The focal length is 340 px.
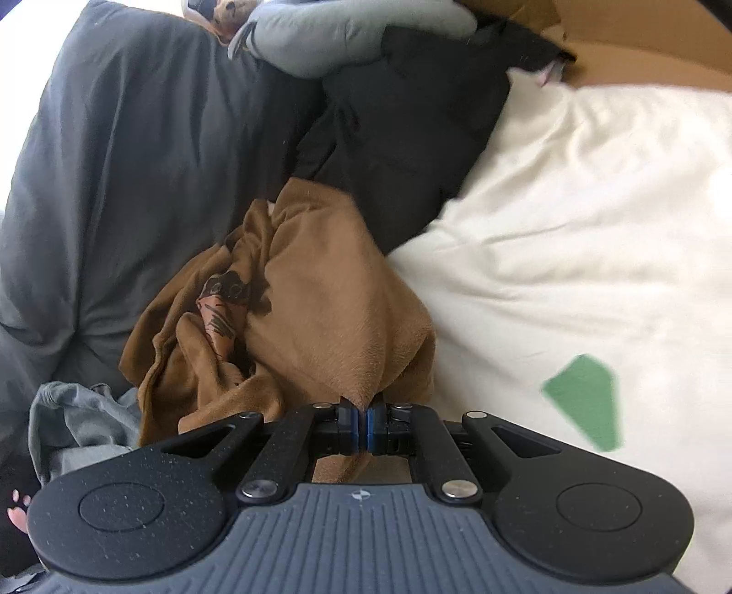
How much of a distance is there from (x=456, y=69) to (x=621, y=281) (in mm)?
191

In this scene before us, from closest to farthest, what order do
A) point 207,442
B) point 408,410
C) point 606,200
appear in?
point 207,442 < point 408,410 < point 606,200

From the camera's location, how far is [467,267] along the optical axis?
0.714ft

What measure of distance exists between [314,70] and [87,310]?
385 millimetres

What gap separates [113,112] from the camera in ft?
0.840

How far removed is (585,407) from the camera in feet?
0.483

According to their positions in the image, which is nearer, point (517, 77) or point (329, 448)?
point (329, 448)

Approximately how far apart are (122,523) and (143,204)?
1.275 feet

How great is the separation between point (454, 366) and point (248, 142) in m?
0.316

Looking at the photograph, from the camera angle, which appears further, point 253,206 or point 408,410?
point 253,206

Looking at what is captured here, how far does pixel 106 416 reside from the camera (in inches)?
9.29

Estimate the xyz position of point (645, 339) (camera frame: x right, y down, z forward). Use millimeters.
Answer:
(149, 16, 138)

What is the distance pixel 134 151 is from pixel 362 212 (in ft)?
0.921

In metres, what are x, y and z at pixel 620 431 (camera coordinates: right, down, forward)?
(0.128, 0.061, 0.130)

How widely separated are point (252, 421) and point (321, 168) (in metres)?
0.268

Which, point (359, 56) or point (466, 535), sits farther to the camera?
point (359, 56)

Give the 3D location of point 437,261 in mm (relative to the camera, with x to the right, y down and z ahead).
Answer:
(48, -34, 232)

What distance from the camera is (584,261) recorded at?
0.175 meters

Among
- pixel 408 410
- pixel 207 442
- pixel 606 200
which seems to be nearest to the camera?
pixel 207 442

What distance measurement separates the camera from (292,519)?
4.8cm

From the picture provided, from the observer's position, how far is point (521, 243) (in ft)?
0.666

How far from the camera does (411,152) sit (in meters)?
0.237

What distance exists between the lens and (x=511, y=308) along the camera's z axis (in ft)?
0.634
